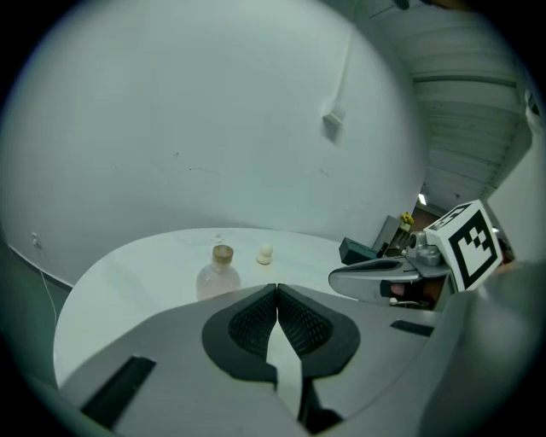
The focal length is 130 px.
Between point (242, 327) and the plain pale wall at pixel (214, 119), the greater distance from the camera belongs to the plain pale wall at pixel (214, 119).
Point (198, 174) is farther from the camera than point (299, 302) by 315 millimeters.
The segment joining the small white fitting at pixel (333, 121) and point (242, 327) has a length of 673 millimeters.
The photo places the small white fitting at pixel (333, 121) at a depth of 446 millimeters.
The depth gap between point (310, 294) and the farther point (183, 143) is 248 millimeters.
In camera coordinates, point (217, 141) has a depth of 370 millimeters.
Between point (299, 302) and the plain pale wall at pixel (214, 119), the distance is 508 millimeters.
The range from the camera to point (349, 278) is 125 millimeters.
